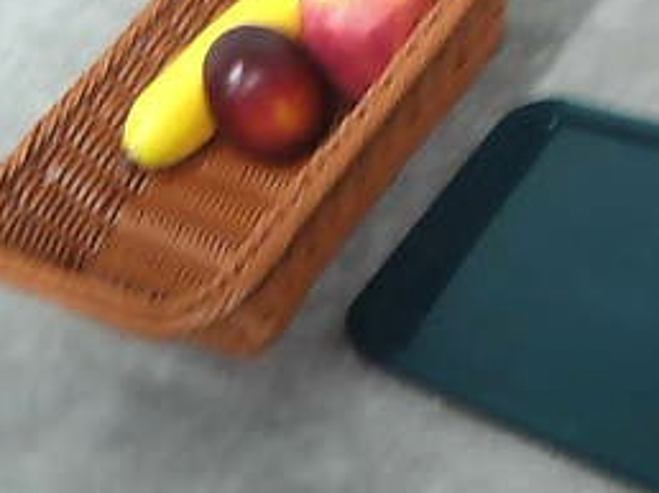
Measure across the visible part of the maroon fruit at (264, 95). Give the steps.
Actual size ~ 5.7 cm
Edges: (241, 148), (290, 38)
Apparent size = sqrt((290 - 241)**2 + (148 - 38)**2) = 120 px
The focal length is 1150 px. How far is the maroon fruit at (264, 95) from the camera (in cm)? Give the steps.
Depth = focal length * actual size / apparent size = 1150 * 5.7 / 120 = 54.6 cm
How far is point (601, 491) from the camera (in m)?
0.420
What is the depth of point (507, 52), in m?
0.586
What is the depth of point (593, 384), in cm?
44.5
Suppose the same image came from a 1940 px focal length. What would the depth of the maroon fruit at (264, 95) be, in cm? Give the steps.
Depth = focal length * actual size / apparent size = 1940 * 5.7 / 120 = 92.2 cm
